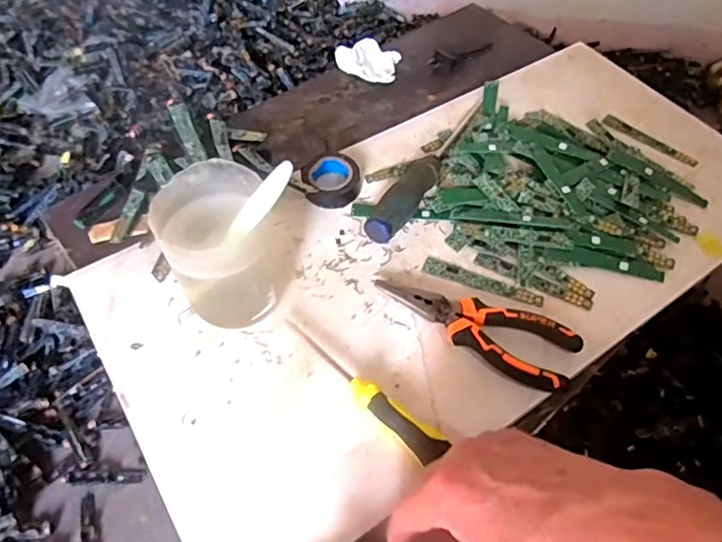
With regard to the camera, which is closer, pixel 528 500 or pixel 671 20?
pixel 528 500

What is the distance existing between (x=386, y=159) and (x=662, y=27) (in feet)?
3.128

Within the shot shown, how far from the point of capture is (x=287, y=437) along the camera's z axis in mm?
390

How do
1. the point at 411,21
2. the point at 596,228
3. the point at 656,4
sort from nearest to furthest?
the point at 596,228
the point at 656,4
the point at 411,21

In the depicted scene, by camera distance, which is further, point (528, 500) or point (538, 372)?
point (538, 372)

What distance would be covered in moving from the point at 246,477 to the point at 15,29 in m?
1.322

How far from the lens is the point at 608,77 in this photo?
1.938 feet

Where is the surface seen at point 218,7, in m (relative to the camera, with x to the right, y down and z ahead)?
(-0.319, -0.595, 1.284)

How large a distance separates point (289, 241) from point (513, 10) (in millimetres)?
965

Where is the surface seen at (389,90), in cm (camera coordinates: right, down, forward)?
(3.1, -19.6, 60.7)

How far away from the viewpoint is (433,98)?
59.4cm

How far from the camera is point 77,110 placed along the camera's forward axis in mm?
1204

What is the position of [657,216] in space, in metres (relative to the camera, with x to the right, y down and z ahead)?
(0.260, -0.048, 0.478)

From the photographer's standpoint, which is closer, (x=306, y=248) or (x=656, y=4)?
(x=306, y=248)

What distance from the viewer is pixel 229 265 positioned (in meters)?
0.377

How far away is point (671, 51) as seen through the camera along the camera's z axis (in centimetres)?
114.1

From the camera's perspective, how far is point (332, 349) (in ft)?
1.380

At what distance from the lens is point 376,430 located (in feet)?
1.261

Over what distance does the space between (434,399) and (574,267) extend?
0.164 meters

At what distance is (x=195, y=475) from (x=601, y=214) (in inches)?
14.83

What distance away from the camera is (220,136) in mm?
522

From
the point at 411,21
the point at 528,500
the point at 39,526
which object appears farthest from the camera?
the point at 411,21

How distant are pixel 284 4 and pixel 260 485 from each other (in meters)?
1.186
